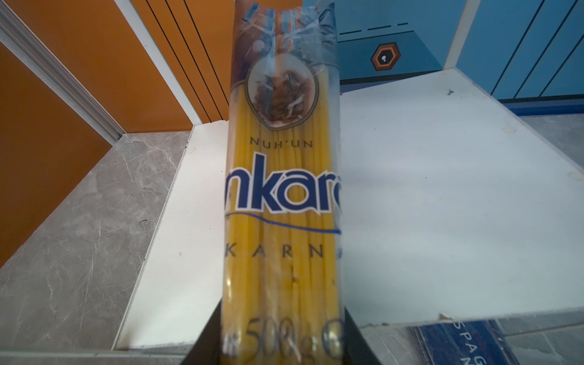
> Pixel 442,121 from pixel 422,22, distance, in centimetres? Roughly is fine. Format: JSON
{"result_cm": 25}
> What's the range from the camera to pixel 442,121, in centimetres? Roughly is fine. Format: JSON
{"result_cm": 17}
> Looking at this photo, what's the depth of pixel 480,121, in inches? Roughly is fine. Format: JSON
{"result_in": 6}
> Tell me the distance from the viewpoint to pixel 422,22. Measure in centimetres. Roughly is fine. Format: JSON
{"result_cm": 32}
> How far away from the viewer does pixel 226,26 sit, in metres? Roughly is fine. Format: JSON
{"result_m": 0.37}
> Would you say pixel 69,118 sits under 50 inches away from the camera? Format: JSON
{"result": true}
